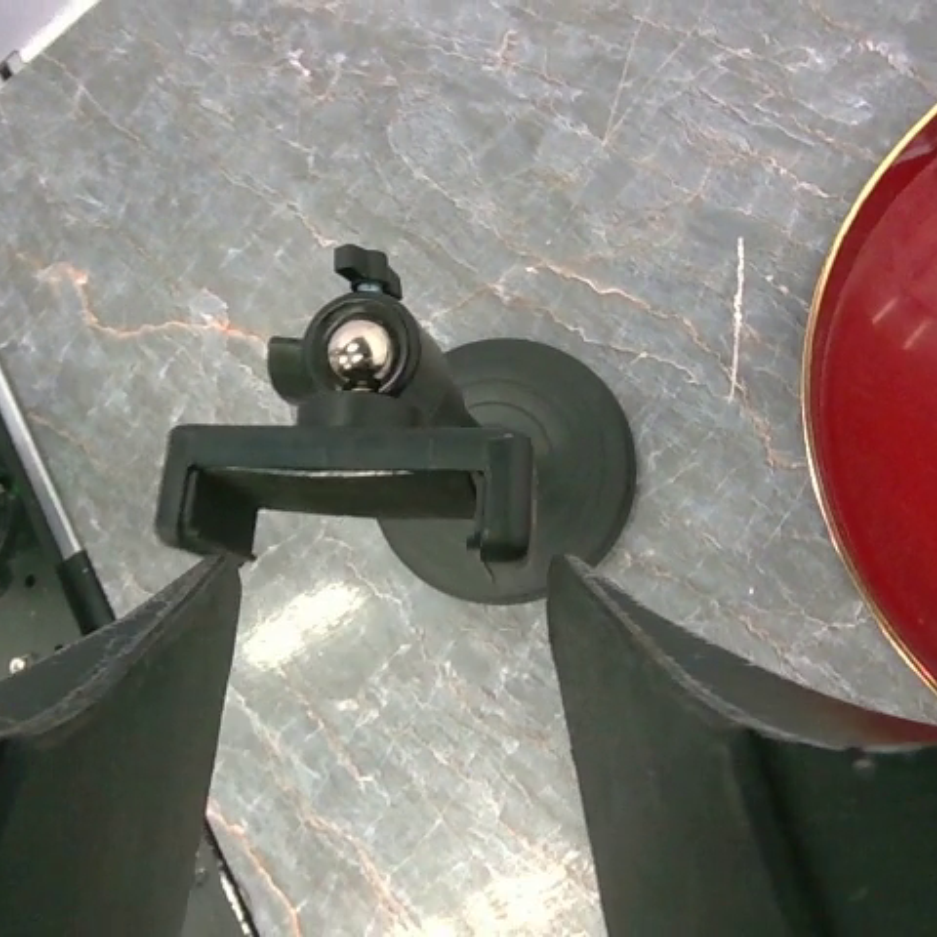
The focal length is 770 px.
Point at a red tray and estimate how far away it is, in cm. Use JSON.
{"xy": [916, 395], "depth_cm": 28.2}
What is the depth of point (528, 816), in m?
0.303
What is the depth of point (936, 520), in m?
0.273
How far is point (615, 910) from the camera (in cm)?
10.5
